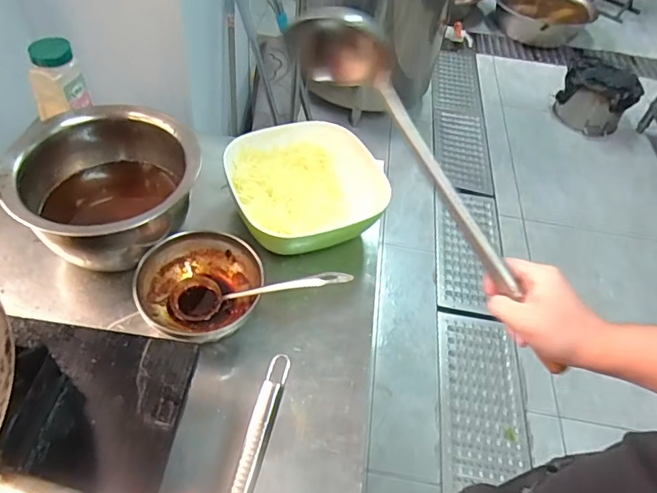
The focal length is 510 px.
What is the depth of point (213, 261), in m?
0.691
